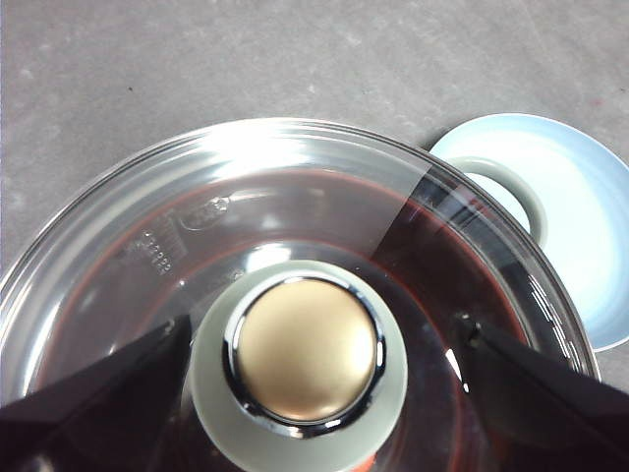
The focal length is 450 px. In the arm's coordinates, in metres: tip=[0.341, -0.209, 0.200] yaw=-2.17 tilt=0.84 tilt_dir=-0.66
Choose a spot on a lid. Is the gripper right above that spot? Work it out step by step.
Lid: pixel (193, 228)
Where the gripper would land: (321, 326)
Gap right in the image ≈ -0.060 m
Gap up in the image ≈ 0.070 m
Image right, in the arm's axes = (cos(yaw), sin(yaw)) = (cos(-2.17), sin(-2.17)) = (-0.564, -0.826)
Image up, in the arm's axes = (-sin(yaw), cos(yaw)) = (0.826, -0.564)
Move = gap right * image right + gap up * image up = -0.060 * (-0.564, -0.826) + 0.070 * (0.826, -0.564) = (0.092, 0.010) m
New position = tip + move = (0.341, -0.209) + (0.092, 0.010) = (0.433, -0.199) m
Length of the move = sqrt(0.092^2 + 0.010^2) = 0.093 m
Lined up (within 0.02 m)? 0.093 >= 0.02, so no
